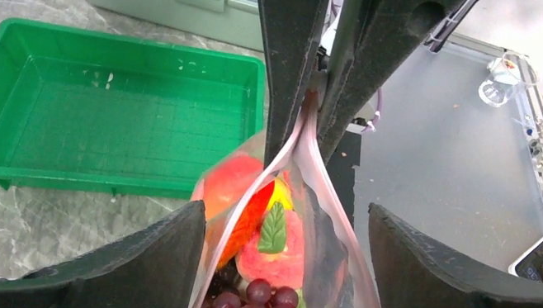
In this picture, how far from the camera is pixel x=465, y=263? about 82 mm
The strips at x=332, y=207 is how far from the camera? about 120 mm
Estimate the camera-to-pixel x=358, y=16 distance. about 90 mm
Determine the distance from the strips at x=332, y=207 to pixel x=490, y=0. about 1043 mm
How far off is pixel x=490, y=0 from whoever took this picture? about 897 mm
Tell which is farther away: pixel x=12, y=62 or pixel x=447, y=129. pixel x=447, y=129
